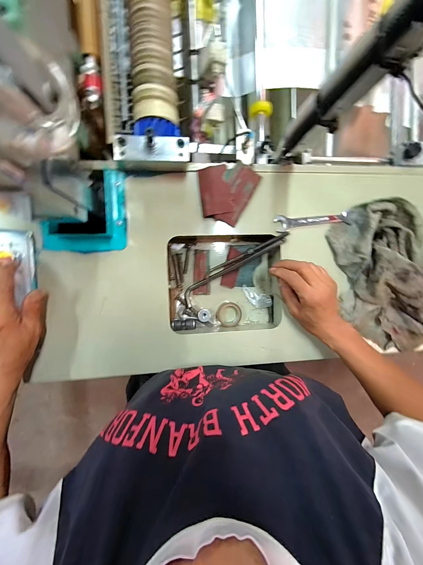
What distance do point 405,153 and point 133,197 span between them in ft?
1.532

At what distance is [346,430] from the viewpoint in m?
0.244

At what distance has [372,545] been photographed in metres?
0.150

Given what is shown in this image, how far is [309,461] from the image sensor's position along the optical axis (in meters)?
0.200

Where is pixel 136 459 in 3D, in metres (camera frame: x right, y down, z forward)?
(-0.069, 0.162, 0.217)

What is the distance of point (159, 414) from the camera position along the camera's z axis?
0.855 ft

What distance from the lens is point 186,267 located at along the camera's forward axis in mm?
432

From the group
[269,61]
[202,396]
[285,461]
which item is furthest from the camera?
[269,61]

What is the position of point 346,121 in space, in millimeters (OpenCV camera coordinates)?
(335, -399, 587)

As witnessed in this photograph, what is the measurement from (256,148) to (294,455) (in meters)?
0.408

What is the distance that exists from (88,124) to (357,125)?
0.592 m

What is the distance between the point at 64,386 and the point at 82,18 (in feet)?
5.346

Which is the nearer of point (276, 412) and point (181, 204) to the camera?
point (276, 412)

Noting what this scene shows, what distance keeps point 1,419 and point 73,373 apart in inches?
3.57

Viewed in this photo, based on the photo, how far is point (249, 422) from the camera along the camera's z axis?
235mm

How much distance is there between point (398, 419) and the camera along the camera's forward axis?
0.310 metres

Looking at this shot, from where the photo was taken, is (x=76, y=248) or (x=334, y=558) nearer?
(x=334, y=558)

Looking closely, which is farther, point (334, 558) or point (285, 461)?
point (285, 461)

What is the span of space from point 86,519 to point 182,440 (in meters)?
0.091

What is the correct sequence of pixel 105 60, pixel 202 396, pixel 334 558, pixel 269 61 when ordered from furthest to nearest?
pixel 269 61
pixel 105 60
pixel 202 396
pixel 334 558

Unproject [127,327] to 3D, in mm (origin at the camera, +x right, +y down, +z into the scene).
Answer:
(-135, 72, 382)

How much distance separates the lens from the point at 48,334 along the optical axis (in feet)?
1.203

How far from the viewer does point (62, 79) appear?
0.191 meters
